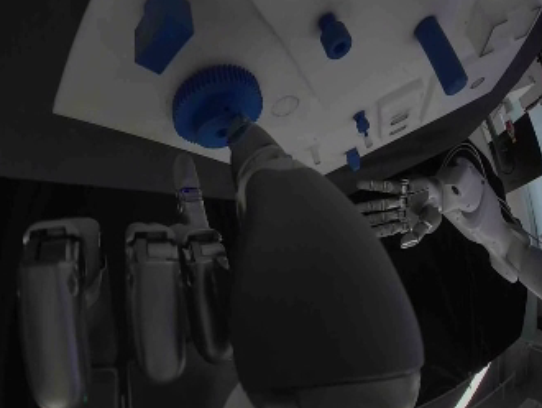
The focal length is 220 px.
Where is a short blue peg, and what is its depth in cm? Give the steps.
Location: (332, 35)
Endpoints: (324, 13), (343, 57)
Size in pixels = √((343 - 324)² + (57 - 13)²) = 48 px
True size ≈ 1.9 cm
Distance = focal length · true size / size in pixels = 220 · 1.9 / 48 = 8.7 cm
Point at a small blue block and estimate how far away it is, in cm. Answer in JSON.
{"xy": [161, 23], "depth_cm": 6.0}
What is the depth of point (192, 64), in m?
0.113
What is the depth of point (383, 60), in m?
0.115
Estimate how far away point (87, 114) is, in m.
0.118
